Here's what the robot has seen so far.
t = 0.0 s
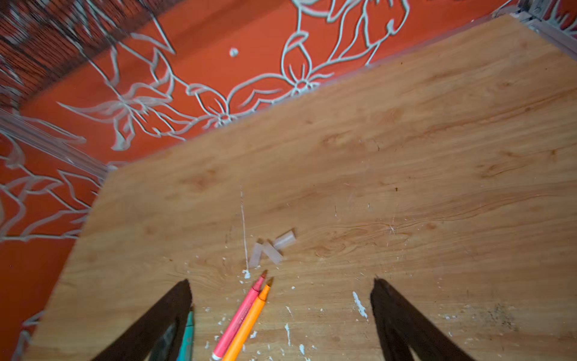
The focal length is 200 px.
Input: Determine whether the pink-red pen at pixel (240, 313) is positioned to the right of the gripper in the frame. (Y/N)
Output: N
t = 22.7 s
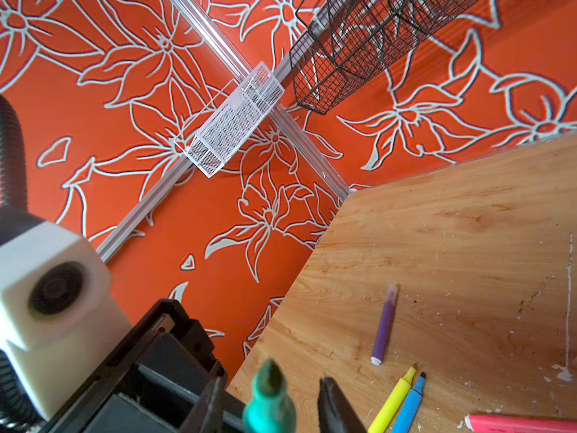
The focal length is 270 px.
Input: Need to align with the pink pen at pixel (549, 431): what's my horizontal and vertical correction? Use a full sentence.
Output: Lining the jaws up with the pink pen at pixel (549, 431) requires a translation of 24.6 centimetres to the right and 16.4 centimetres down.
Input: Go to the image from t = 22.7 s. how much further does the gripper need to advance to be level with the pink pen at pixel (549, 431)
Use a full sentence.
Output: Moving straight along its axis, the tool tip reaches the level of the pink pen at pixel (549, 431) after 7.8 centimetres.
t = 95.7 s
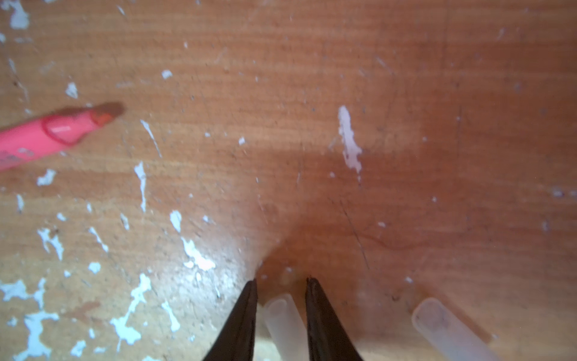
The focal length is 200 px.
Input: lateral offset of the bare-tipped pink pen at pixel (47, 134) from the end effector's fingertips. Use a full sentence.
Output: Compared with the fingertips, the bare-tipped pink pen at pixel (47, 134) sits off to the side by 10.4 centimetres to the left.
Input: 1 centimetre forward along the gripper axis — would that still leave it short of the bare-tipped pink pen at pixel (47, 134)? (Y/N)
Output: Y
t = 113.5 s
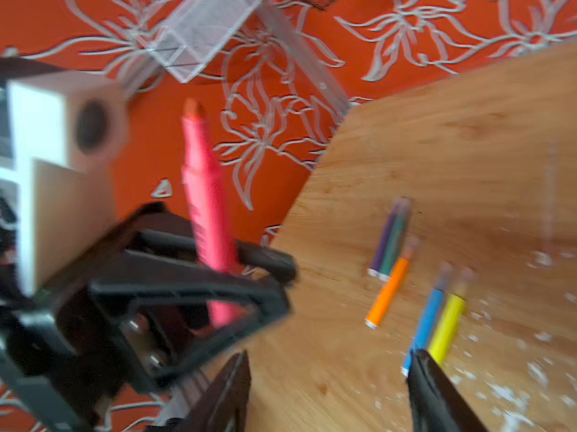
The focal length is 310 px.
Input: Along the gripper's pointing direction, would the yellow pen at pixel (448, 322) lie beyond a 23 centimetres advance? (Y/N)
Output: N
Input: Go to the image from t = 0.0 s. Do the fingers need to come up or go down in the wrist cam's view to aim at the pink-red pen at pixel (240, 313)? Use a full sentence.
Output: In the camera picture, the jaws need to travel toward the pink-red pen at pixel (240, 313) by going down.
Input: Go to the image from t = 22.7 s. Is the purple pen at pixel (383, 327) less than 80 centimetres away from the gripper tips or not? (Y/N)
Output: Y
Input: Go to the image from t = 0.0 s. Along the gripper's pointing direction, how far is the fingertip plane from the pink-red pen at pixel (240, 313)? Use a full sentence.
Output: The remaining forward travel before the fingers are even with the pink-red pen at pixel (240, 313) is 12.0 centimetres.
